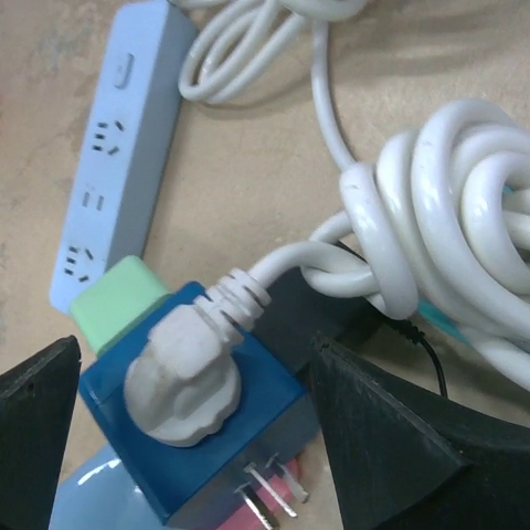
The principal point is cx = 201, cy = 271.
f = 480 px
Question: Locate the pale blue power strip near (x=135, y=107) relative to the gripper fingertips. Express the answer as x, y, z in meters on the camera axes x forward, y left, z up.
Answer: [0.097, 0.032, 0.110]

Question: Describe the white plug's position with the gripper's fingertips as the reference point: three values x, y, z in meters, camera axes x forward, y left, z up.
Answer: [-0.025, 0.003, -0.001]

